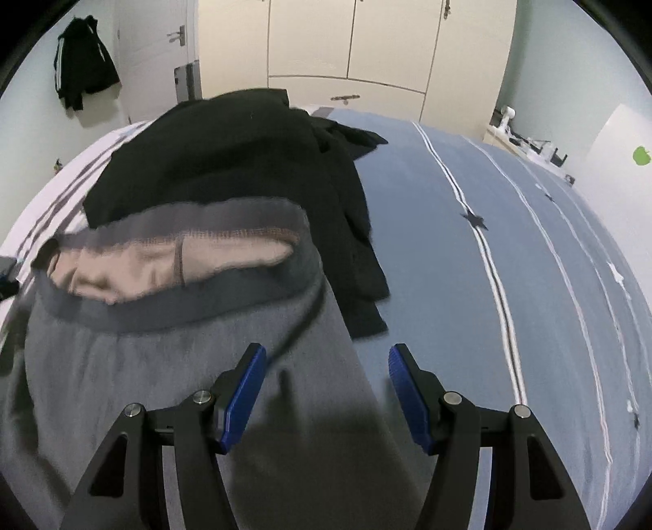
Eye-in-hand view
### Is the point at (395, 120) more in the foreground than the point at (357, 330)?
No

### Is the point at (345, 186) more in the foreground than the point at (508, 375)?
No

### Please tell me the depth of the point at (155, 301) as seen from the camera. Tell me briefly.
0.160 m, roughly.

### Check whether the distance from the camera to the point at (313, 270) exceeds 0.4 m.
No

